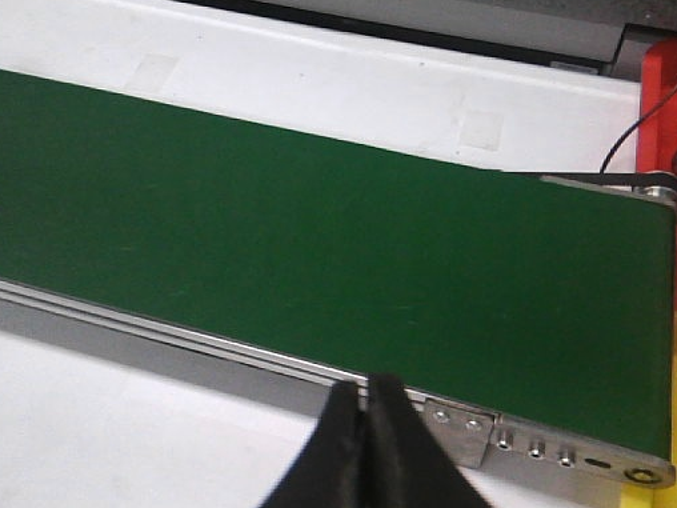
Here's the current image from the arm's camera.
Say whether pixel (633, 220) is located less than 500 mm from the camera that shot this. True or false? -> True
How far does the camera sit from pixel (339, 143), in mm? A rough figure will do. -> 403
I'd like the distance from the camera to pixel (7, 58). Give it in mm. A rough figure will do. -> 583
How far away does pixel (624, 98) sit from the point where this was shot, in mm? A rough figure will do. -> 519
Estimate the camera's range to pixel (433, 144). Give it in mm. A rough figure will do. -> 499
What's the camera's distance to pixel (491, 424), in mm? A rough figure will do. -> 302
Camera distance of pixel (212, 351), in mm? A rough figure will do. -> 338
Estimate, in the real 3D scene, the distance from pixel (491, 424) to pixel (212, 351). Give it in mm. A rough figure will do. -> 143
